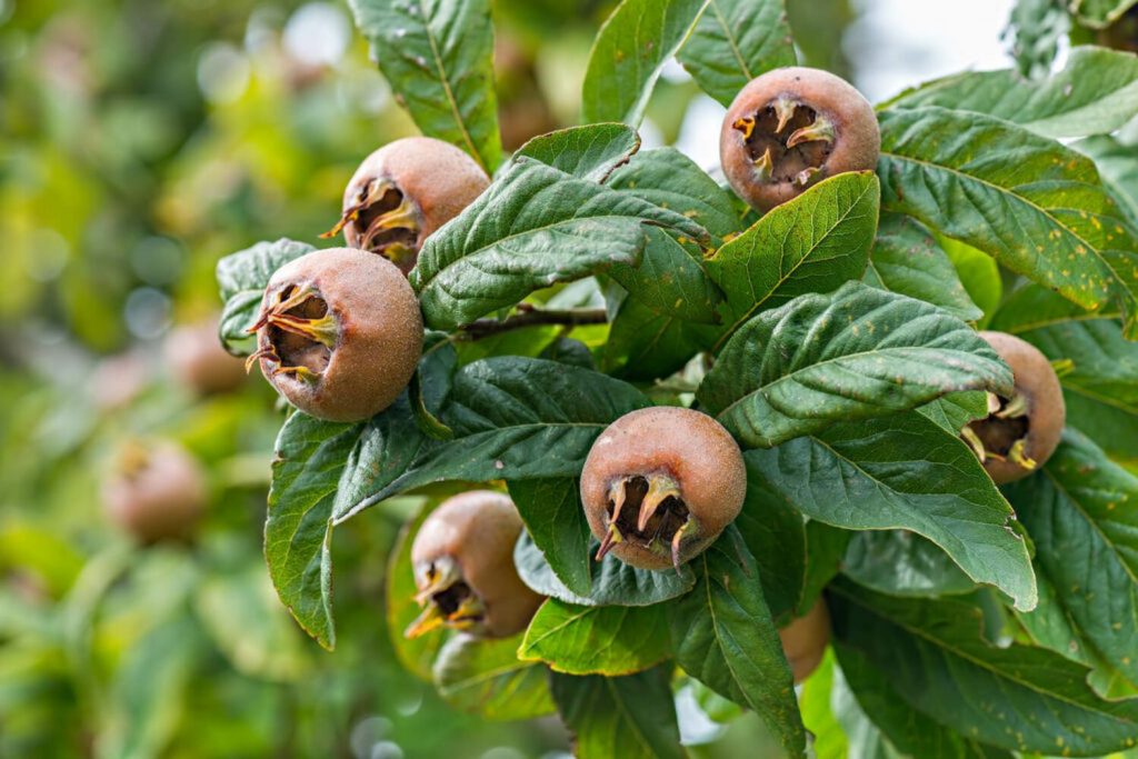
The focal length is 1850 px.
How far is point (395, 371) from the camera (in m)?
0.422
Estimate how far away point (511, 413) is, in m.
0.436
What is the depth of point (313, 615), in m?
0.445
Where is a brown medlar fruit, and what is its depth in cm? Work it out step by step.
Location: (339, 332)
Opposite edges: (330, 248), (346, 421)
Span in the image = √((346 − 330)² + (421 − 248)²) = 174 px
True span ≈ 3.9 cm
Distance from the camera = focal length × true span / span in the image = 1850 × 3.9 / 174 = 41.5 cm
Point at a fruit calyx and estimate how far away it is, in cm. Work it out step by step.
Location: (787, 140)
Opposite edges: (734, 121), (828, 156)
Span in the image = √((828 − 734)² + (156 − 121)²) = 100 px
True span ≈ 2.4 cm
Distance from the camera = focal length × true span / span in the image = 1850 × 2.4 / 100 = 44.4 cm
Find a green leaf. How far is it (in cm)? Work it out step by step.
Location: (844, 365)
Opposite edges: (700, 387), (987, 343)
Span in the image = √((987 − 700)² + (387 − 343)²) = 290 px
True span ≈ 6.3 cm
Distance from the camera = focal length × true span / span in the image = 1850 × 6.3 / 290 = 40.2 cm
